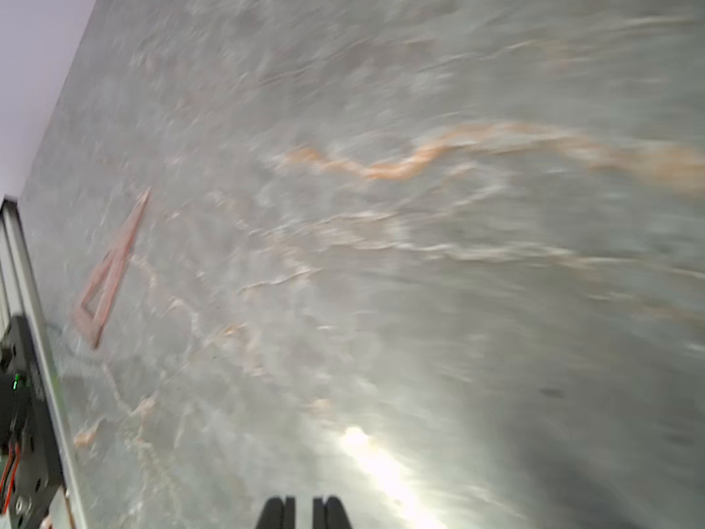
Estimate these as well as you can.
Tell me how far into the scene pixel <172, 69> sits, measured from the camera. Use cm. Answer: 31.2
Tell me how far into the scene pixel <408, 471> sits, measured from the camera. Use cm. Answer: 14.7
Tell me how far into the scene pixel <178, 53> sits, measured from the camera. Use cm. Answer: 31.2
